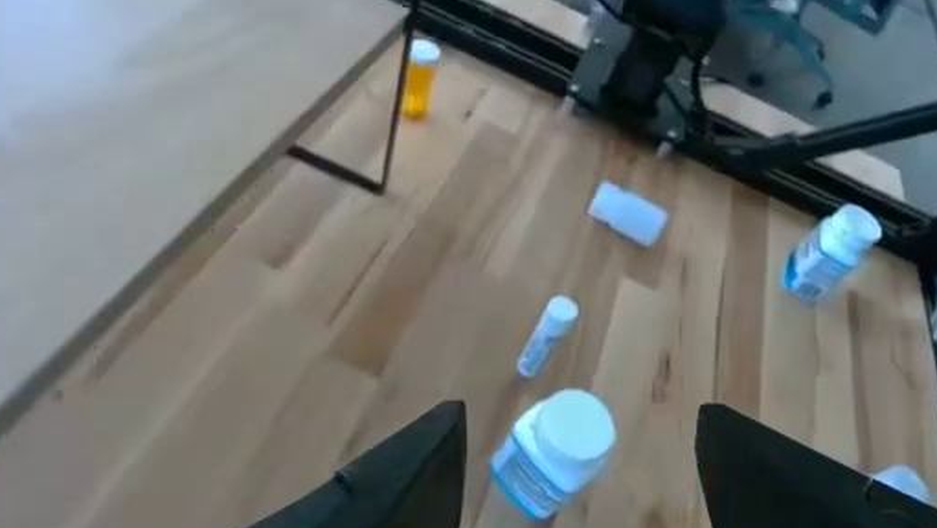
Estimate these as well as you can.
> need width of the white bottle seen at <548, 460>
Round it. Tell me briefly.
The white bottle seen at <548, 460> is roughly 5 cm across.
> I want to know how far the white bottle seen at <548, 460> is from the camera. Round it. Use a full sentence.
Relative to the camera, the white bottle seen at <548, 460> sits at a depth of 31 cm.
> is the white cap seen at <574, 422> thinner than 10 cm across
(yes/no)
yes
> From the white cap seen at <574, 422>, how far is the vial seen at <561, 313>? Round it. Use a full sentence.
Between the white cap seen at <574, 422> and the vial seen at <561, 313>, the distance is 8 cm.
